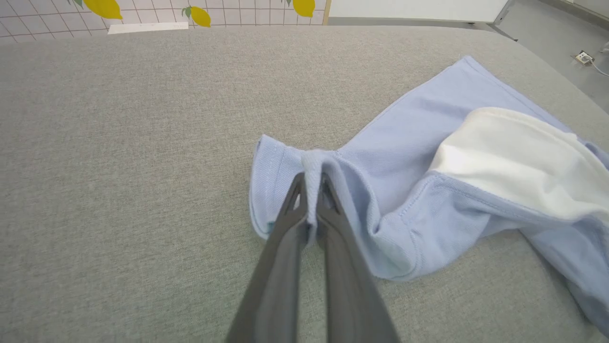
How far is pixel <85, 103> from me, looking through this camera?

0.200 metres

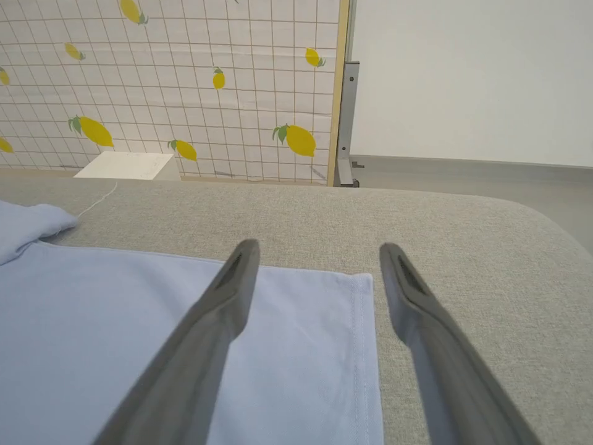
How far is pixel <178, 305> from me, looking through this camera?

0.242 metres

